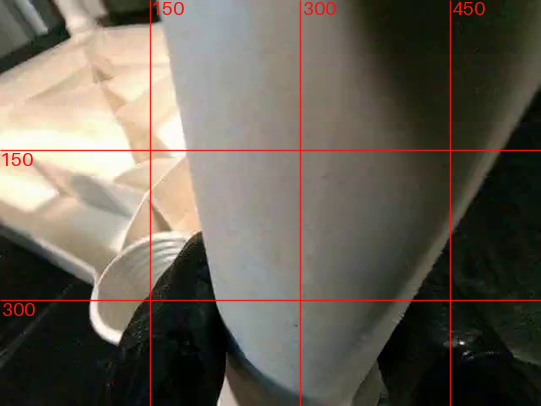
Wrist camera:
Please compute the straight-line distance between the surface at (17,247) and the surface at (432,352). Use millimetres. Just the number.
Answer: 346
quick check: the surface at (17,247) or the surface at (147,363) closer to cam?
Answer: surface at (147,363)
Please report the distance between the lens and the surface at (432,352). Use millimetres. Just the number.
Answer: 71
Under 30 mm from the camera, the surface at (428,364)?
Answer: No.
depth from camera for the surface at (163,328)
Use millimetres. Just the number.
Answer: 71
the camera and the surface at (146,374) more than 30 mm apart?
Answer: Yes.
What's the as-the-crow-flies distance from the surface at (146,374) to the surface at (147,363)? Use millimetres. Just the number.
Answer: 2
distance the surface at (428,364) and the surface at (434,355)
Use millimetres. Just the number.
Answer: 2
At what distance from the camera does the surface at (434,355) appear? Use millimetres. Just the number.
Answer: 70
